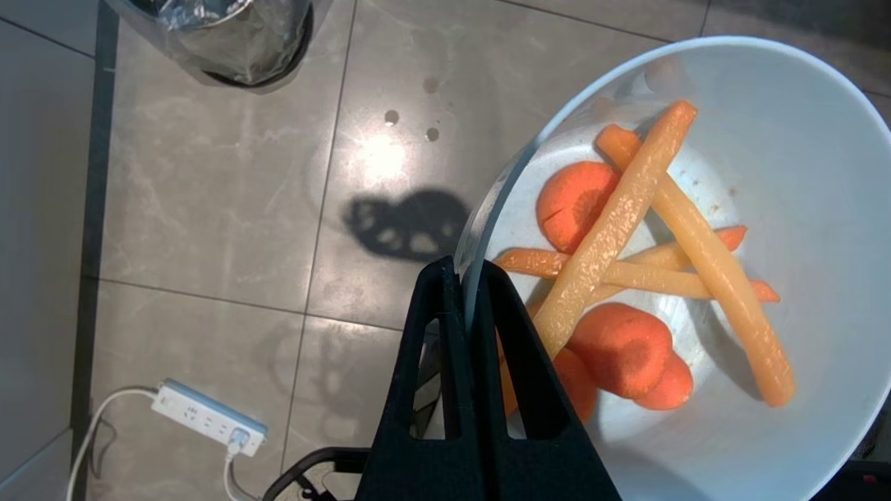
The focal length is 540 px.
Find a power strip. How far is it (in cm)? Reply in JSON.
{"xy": [183, 405], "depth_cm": 97.3}
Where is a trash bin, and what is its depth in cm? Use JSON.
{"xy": [235, 38], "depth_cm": 64.6}
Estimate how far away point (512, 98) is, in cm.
92.4
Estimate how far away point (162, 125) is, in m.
0.90
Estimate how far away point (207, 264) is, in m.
0.95
